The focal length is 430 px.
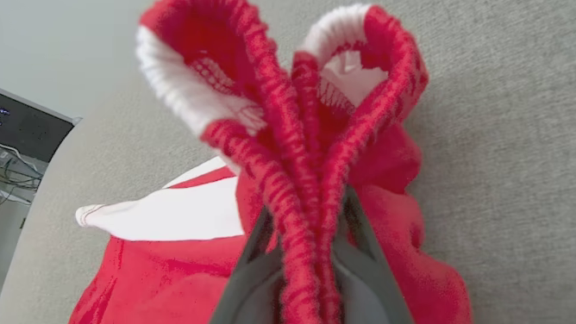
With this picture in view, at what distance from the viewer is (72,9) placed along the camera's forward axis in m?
0.755

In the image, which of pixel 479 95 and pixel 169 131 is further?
pixel 169 131

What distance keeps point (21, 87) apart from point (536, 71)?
1062 millimetres

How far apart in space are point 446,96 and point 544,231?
66 millimetres

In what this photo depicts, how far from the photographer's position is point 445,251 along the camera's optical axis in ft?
0.475

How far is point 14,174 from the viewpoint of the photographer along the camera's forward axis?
172.6cm

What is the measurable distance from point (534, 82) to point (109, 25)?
0.793 metres

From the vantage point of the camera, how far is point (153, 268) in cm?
25.5

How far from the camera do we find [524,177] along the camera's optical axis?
135 mm

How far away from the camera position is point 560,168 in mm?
128

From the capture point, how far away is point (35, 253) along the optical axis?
1.664 ft

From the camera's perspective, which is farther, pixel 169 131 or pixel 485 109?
pixel 169 131

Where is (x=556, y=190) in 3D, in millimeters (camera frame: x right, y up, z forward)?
(83, -9, 127)

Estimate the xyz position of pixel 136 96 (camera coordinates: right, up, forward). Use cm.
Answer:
(-16.4, 7.1, 46.1)

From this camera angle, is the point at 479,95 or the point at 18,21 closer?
the point at 479,95

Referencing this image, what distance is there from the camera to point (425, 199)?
0.157 m

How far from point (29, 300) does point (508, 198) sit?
0.493 meters

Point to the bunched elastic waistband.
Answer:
(273, 159)
